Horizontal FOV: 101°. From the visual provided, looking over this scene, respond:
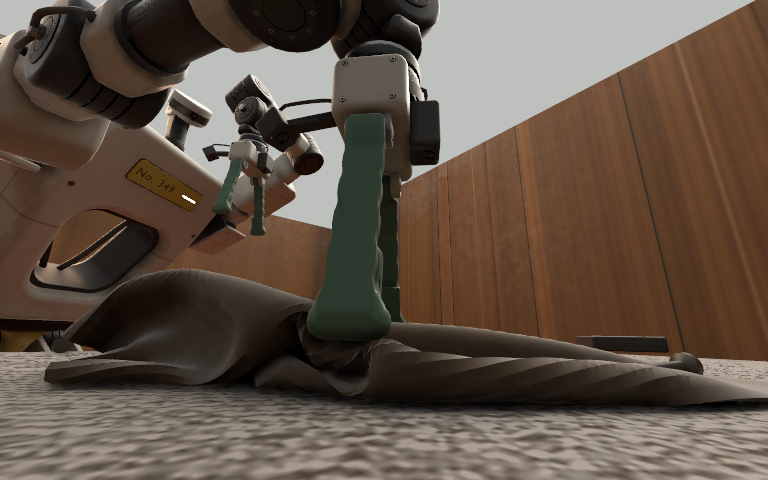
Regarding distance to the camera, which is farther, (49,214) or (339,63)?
(49,214)

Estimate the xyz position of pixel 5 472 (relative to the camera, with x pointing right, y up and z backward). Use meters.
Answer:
(-0.066, -0.041, -0.056)

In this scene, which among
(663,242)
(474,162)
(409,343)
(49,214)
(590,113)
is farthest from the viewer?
(474,162)

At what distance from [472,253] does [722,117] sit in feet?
4.825

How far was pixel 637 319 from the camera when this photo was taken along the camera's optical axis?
61.75 inches

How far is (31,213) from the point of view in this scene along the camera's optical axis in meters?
0.601

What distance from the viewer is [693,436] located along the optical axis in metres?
0.083

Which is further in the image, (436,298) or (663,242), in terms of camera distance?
(436,298)

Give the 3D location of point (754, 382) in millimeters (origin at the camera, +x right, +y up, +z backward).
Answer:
(211, -81, -181)

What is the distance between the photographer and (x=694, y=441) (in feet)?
0.259

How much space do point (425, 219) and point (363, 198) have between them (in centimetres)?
279.3

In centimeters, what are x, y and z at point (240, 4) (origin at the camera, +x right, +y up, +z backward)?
(-9.6, 15.8, -21.3)

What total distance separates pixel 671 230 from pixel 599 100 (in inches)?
34.76

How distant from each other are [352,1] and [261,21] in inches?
2.63

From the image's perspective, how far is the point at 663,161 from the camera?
1606 mm

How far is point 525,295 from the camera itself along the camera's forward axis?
2.039 m

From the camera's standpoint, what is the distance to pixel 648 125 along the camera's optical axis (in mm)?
1686

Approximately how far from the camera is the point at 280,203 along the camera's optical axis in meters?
1.106

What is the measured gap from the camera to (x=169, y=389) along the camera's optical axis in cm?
13.6

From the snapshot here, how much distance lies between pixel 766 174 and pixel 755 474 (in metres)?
2.008

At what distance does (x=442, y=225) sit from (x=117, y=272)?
88.55 inches

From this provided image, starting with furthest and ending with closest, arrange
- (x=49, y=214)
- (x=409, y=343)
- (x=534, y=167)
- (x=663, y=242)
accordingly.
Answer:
(x=534, y=167)
(x=663, y=242)
(x=49, y=214)
(x=409, y=343)

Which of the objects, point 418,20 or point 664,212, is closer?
point 418,20
